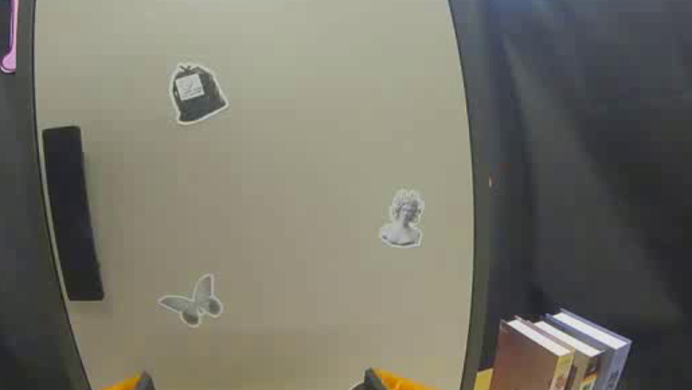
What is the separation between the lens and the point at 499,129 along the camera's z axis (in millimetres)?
1140

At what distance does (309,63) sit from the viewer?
1.050ft

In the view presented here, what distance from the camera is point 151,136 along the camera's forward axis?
30.0 cm

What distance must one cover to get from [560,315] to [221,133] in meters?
0.59

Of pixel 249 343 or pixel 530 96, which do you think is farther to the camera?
pixel 530 96

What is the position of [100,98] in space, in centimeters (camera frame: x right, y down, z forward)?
(-18.2, -8.5, 28.7)

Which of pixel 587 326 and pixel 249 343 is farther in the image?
pixel 587 326

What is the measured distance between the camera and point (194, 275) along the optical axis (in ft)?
1.05

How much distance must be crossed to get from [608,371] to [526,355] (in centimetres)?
13.7

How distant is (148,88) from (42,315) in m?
0.97

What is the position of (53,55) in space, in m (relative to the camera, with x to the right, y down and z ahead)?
(-0.224, -0.128, 0.274)

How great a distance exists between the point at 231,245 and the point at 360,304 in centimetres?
11.9

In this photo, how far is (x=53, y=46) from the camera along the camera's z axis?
273 millimetres

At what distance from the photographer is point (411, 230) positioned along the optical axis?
35.3cm

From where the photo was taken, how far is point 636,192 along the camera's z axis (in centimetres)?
74.4

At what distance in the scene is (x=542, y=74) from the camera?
94.7cm

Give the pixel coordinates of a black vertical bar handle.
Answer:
[73,214]

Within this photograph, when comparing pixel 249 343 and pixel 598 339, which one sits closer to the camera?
pixel 249 343
